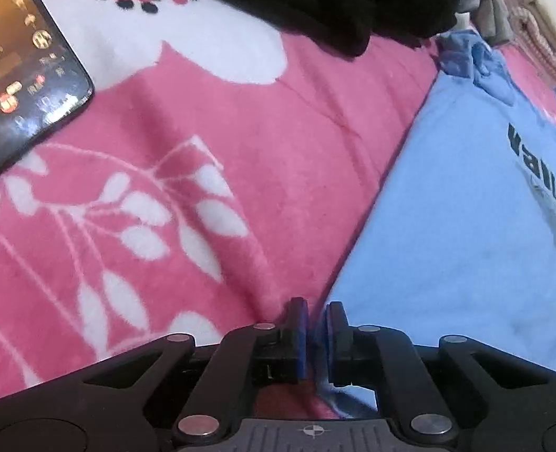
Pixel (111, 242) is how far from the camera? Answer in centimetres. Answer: Somewhere near 12.8 centimetres.
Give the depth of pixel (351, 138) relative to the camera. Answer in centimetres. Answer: Maybe 22.0 centimetres.
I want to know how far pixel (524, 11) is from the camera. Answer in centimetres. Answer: That's 61.1 centimetres.
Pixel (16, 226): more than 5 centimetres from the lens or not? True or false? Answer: True
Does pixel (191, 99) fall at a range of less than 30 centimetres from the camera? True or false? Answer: True
